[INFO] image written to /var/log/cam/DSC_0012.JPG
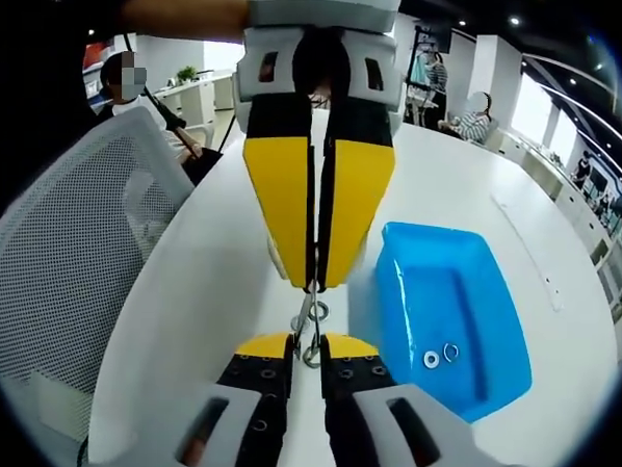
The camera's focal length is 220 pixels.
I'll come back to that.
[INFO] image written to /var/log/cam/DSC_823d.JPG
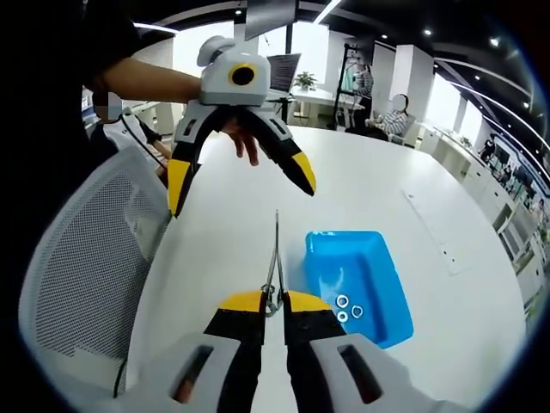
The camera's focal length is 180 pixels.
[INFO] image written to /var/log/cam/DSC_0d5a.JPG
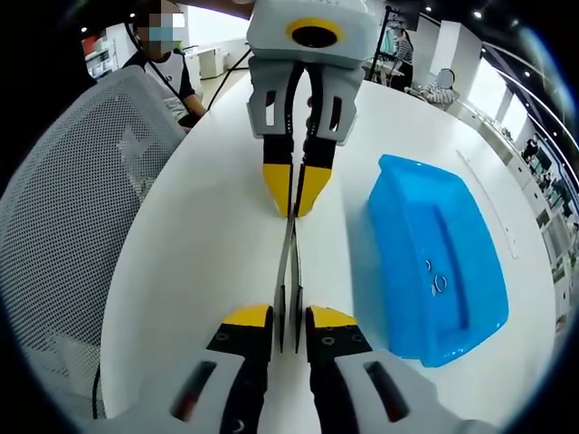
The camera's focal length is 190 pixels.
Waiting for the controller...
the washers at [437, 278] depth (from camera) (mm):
135
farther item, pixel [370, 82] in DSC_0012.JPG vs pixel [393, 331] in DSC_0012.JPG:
pixel [393, 331] in DSC_0012.JPG
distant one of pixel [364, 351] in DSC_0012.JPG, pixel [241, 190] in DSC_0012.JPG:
pixel [241, 190] in DSC_0012.JPG
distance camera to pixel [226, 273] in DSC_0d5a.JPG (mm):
134
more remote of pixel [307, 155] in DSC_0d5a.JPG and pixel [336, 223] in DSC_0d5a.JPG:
pixel [336, 223] in DSC_0d5a.JPG
